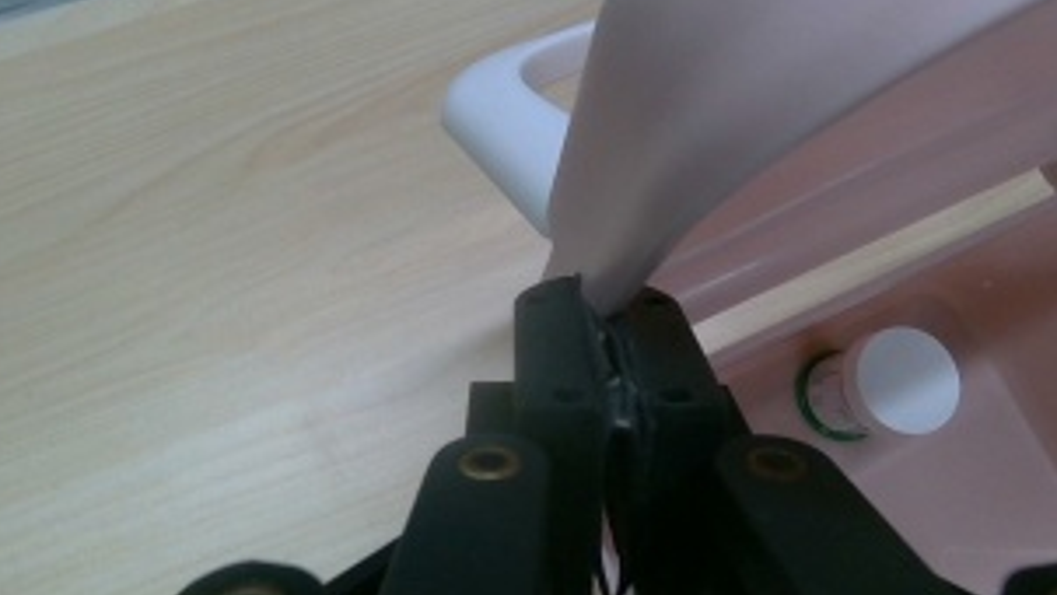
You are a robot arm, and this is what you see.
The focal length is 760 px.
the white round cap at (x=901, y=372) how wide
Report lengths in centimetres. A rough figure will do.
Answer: Around 4 cm.
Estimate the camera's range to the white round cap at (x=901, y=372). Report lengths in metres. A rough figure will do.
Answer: Around 0.28 m.
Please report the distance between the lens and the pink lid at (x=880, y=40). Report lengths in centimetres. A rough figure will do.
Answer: Around 7 cm.
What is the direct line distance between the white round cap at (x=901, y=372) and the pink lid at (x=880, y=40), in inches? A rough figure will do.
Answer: Around 10 in.
